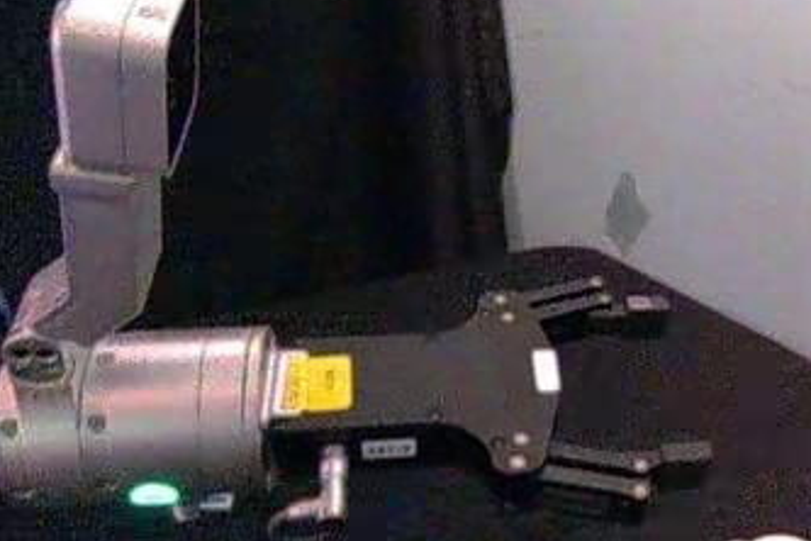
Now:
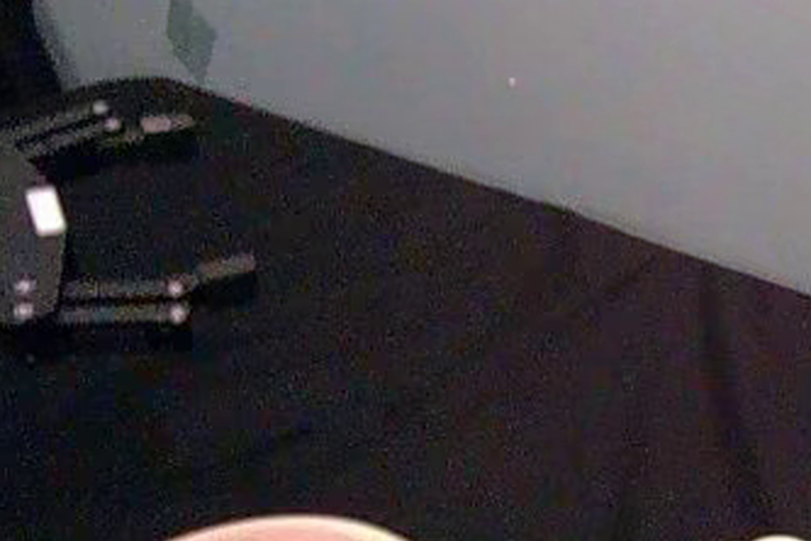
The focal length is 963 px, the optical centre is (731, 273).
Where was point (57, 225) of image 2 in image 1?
[554, 387]
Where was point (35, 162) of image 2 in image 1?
[542, 324]
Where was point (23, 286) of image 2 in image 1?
[520, 439]
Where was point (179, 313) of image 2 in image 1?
[641, 489]
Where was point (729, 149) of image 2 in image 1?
out of view
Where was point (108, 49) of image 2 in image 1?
[553, 220]
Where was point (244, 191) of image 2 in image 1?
[655, 364]
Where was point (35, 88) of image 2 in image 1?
[492, 246]
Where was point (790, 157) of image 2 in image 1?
out of view
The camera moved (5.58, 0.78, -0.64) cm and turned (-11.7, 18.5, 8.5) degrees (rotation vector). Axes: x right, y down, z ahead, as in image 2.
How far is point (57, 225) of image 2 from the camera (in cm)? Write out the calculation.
Match in image 1: (554, 387)
Lens distortion: too large to triangulate
Depth: about 31.9 cm
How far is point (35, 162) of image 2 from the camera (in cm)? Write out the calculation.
Match in image 1: (542, 324)
Lens distortion: too large to triangulate
Depth: about 34.1 cm
